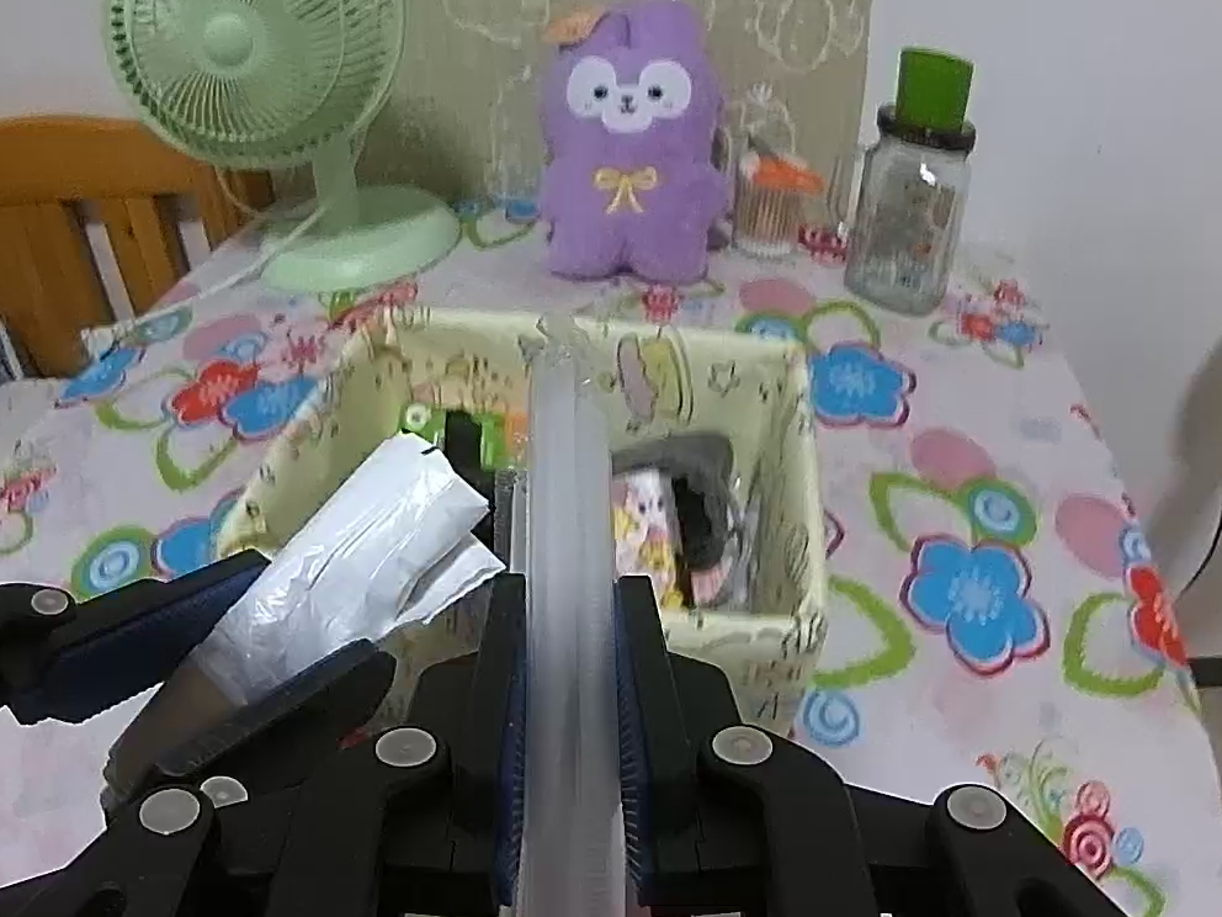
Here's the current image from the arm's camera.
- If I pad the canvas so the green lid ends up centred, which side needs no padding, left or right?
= left
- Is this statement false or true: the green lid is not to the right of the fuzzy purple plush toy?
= false
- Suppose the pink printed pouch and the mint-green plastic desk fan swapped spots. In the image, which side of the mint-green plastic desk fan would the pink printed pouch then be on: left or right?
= left
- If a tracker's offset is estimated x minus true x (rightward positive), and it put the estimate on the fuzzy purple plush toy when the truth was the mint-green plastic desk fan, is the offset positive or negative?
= positive
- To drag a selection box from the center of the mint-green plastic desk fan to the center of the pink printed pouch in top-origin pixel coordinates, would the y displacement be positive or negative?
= positive
